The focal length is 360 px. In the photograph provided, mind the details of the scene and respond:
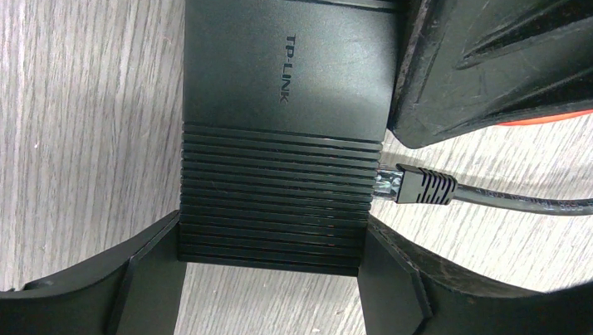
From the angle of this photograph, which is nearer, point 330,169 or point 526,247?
point 330,169

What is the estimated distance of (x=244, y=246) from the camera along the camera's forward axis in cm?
12.4

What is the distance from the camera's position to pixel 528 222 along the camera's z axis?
0.169m

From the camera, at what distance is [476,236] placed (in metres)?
0.168

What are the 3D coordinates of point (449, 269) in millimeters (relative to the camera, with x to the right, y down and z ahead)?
(36, 24, 85)

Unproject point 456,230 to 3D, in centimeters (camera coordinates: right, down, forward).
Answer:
(7.2, 2.8, 16.6)

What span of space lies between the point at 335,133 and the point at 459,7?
0.048 metres

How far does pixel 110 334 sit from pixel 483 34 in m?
0.110

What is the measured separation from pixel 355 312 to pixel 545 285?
0.311 ft

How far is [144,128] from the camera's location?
0.444ft

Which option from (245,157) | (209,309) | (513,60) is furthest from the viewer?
(209,309)

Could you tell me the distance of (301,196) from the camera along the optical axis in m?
0.120

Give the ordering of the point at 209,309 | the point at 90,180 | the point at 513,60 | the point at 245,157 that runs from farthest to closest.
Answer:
the point at 209,309, the point at 90,180, the point at 245,157, the point at 513,60

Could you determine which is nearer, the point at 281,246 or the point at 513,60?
the point at 513,60

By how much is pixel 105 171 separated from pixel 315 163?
0.085 m

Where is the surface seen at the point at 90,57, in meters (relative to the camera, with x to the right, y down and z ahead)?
(-0.075, -0.040, 0.125)

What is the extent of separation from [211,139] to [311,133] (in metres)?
0.032

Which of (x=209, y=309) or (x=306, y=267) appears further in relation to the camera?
(x=209, y=309)

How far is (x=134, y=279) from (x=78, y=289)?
0.022 meters

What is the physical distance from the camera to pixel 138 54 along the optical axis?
127 mm

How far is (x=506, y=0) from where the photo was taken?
8.2 cm

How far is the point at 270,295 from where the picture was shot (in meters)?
0.165

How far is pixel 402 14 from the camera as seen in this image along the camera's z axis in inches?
4.19
